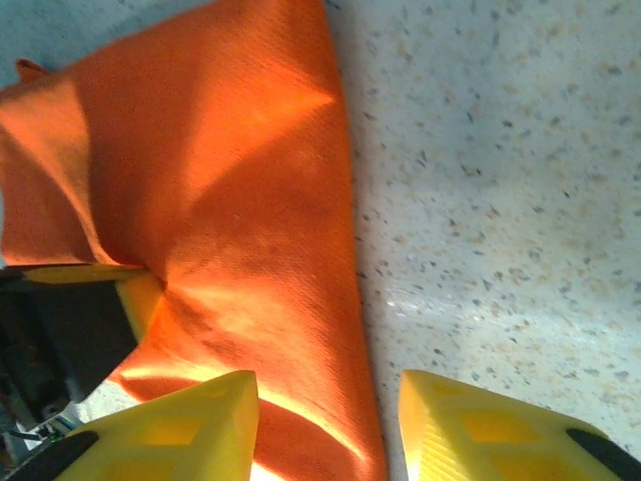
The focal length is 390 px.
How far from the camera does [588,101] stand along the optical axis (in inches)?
3.55

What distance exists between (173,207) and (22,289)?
6.7 centimetres

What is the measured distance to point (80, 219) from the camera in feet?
0.770

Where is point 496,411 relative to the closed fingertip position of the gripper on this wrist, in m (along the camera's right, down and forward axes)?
(0.030, -0.005, -0.023)

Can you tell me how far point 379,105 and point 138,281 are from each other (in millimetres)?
144

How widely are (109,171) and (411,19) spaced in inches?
6.55

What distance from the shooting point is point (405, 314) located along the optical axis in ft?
0.458

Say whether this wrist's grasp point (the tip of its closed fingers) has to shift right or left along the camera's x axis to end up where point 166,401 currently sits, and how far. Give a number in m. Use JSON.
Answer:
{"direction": "left", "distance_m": 0.031}

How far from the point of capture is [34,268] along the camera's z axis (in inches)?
7.66

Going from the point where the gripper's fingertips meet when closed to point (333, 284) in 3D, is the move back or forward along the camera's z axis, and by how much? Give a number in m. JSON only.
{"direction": "forward", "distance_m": 0.049}

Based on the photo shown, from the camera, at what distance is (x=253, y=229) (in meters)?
0.152

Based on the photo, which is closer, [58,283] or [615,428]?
[615,428]

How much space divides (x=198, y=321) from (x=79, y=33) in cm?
15.8

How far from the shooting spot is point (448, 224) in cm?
12.0

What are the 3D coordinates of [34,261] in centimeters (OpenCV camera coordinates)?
(-20.6, 1.2, 27.8)

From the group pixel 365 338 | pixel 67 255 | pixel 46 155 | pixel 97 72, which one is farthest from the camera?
pixel 67 255

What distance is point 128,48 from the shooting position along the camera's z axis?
15.9 cm

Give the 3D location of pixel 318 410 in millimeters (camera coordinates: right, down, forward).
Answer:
(-1, 70, 165)

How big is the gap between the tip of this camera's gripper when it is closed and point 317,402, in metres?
0.078

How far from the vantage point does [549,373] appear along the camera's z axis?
11.7 cm

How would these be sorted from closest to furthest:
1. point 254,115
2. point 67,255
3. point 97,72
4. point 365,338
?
point 254,115
point 365,338
point 97,72
point 67,255

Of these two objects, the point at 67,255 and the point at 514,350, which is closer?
the point at 514,350

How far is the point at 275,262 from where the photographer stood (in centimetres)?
14.9

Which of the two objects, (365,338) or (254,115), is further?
(365,338)

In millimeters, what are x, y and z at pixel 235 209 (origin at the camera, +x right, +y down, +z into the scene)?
(-34, -14, 156)

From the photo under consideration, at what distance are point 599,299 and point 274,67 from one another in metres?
0.112

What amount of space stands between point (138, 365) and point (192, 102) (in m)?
0.183
